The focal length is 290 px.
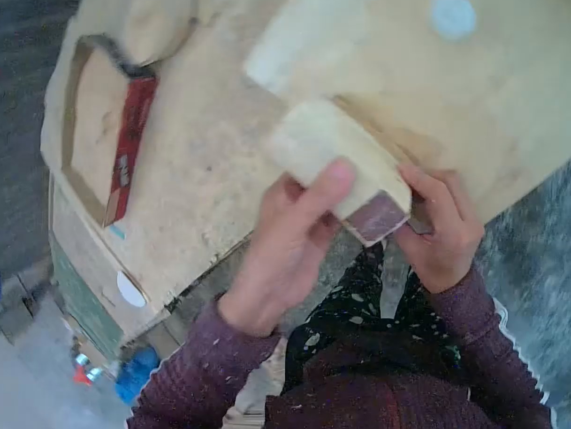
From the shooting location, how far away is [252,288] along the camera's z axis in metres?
0.197

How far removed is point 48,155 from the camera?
62.7 cm

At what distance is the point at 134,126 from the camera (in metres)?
0.405

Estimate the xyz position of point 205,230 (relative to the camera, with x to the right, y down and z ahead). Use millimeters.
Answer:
(-131, 25, 461)

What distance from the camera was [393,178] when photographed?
0.221 meters

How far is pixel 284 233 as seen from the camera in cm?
18.8

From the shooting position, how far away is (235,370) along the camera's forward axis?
21.0cm

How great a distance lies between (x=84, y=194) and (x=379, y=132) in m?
0.651

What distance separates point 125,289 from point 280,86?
710 mm

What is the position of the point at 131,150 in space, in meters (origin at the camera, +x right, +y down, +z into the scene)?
(-0.268, -0.116, 0.445)

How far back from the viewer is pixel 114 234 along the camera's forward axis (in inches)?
24.95

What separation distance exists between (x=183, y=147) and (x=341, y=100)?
0.849 ft

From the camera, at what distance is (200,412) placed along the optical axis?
8.86 inches

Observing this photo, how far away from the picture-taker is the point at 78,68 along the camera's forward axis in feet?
1.368

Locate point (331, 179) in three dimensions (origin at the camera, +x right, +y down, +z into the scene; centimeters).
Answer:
(2.9, -2.2, 18.3)

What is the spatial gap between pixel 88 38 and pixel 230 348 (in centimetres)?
56.8
